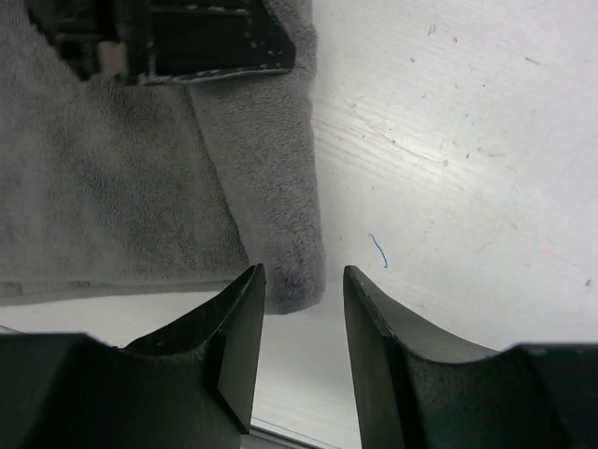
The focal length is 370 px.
Which way should I jog the tool to line it up with the grey towel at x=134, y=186, left or right?
left
If the hand keeps moving straight where it points, how far until the fingertips are level with the grey towel (centimeters)?
6.8
